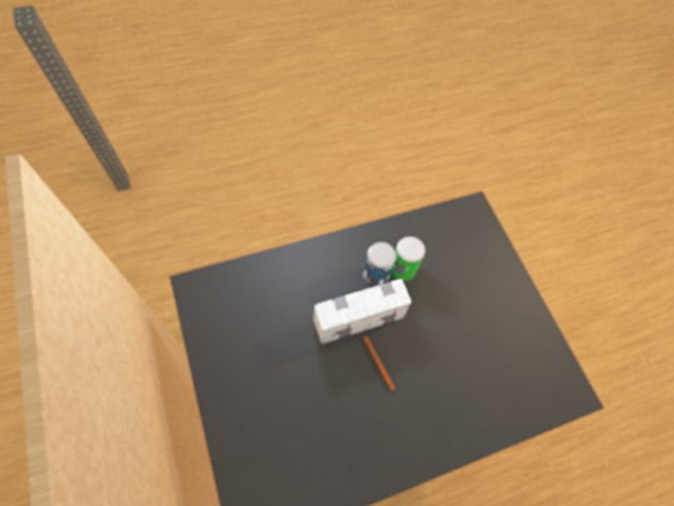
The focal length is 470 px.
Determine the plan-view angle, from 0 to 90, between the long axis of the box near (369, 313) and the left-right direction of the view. 19°
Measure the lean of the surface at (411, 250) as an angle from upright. 89°
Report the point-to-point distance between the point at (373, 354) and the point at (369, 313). 0.12 m
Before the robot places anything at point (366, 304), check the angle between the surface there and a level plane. 0°
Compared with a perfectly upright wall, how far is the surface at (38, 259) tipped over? 0°
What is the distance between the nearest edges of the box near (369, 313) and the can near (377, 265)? 0.04 m
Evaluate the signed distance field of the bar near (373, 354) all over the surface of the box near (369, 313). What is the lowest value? 0.02 m
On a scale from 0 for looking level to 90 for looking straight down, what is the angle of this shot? 62°
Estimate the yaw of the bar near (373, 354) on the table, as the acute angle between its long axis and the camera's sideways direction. 64°
